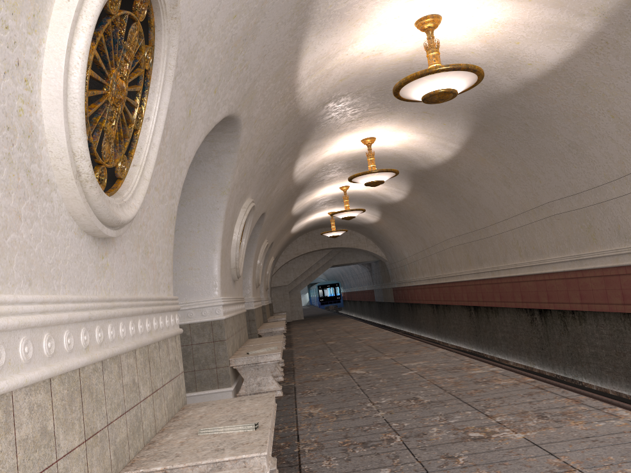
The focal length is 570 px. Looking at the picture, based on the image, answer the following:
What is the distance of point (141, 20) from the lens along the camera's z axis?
8.06ft

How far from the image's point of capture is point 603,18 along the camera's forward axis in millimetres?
5826

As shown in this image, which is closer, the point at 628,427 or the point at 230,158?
the point at 628,427

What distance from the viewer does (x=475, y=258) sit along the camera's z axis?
14311 mm

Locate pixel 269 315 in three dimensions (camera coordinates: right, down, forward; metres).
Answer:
(-1.70, 2.90, 20.89)

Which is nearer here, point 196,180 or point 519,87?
point 196,180

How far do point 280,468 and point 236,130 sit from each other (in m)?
3.25

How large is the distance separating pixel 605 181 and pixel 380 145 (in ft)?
15.7

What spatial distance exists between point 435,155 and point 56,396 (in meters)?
10.7

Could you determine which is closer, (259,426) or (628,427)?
(259,426)

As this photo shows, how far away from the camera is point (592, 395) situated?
8.16m

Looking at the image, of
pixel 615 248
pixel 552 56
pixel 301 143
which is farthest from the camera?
pixel 301 143

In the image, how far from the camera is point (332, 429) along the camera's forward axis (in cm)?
471

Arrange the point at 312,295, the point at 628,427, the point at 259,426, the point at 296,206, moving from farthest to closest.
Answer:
1. the point at 312,295
2. the point at 296,206
3. the point at 628,427
4. the point at 259,426

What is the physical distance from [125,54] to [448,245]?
47.7ft

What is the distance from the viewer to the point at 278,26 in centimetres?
466

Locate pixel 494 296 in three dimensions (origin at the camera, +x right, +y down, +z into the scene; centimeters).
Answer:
(421, 140, 1338)

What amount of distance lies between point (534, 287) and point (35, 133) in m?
10.8

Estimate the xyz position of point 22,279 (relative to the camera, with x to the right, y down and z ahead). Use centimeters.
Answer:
(-87, 13, 169)

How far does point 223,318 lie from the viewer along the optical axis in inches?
259

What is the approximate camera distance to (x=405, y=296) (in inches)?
924

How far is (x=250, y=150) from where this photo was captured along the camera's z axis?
21.7ft

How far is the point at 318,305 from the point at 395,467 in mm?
46658
